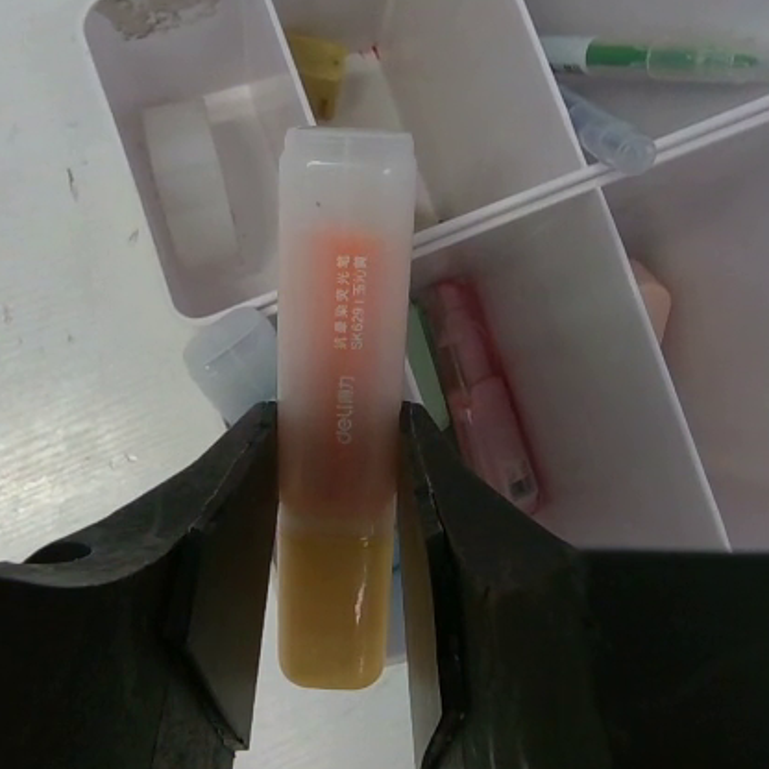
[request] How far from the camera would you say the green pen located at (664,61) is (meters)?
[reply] About 0.171 m.
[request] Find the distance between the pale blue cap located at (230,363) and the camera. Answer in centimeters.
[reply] The camera is 17.6 cm from the pale blue cap located at (230,363).
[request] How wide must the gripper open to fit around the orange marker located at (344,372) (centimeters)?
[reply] It's about 2.2 cm across.
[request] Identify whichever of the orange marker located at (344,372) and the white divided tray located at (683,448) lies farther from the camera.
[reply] It would be the white divided tray.
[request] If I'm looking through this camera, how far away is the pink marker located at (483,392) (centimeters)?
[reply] The camera is 24.9 cm from the pink marker located at (483,392).
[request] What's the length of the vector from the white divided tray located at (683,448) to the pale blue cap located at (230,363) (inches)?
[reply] Somewhere around 4.1 in.
